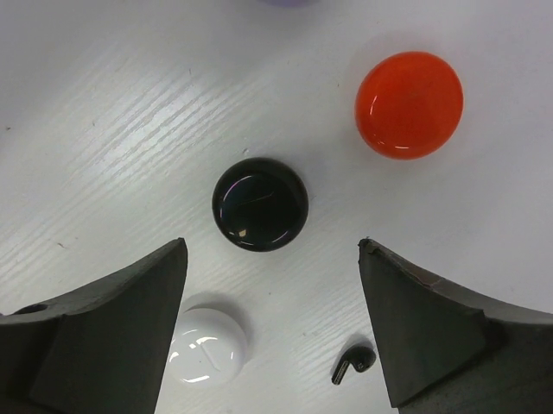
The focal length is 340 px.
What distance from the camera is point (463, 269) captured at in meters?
0.19

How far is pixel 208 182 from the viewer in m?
0.18

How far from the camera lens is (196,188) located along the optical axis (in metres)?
0.18

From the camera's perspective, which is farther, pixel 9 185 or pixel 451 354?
pixel 9 185

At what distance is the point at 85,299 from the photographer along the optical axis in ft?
0.27

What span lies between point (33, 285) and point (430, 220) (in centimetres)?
23.5

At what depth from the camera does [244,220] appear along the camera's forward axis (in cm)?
17.1

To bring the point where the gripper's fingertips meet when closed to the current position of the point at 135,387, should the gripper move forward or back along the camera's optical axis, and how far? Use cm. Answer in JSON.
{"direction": "back", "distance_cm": 5.5}

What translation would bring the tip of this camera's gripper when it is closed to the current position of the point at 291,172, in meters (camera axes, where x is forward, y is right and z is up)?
(0.024, 0.010, 0.035)

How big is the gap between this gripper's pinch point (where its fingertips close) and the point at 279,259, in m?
0.04

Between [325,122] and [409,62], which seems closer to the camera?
[409,62]

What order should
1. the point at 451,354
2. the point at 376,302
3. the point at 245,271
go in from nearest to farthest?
the point at 451,354, the point at 376,302, the point at 245,271

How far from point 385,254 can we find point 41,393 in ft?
0.34

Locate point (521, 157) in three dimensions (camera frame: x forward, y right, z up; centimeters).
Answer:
(17.4, 12.8, 2.7)

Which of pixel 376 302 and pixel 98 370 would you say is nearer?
pixel 98 370

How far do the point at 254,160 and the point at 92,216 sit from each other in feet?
0.32

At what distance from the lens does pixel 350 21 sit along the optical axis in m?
0.16

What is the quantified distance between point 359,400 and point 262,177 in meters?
0.16

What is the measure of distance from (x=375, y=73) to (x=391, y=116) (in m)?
0.02

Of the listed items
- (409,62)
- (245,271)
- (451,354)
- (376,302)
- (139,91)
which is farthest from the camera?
(245,271)

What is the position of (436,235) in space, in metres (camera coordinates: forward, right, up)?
(0.186, 0.089, -0.015)

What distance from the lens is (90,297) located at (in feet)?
0.27

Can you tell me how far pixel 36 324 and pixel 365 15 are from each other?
173 mm

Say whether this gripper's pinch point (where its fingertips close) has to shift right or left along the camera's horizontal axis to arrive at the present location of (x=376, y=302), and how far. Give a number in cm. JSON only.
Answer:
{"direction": "right", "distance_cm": 3.9}

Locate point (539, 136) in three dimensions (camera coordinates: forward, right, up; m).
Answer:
(0.171, 0.135, 0.037)

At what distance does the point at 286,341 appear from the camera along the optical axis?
20.5 cm

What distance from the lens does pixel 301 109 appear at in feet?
0.56
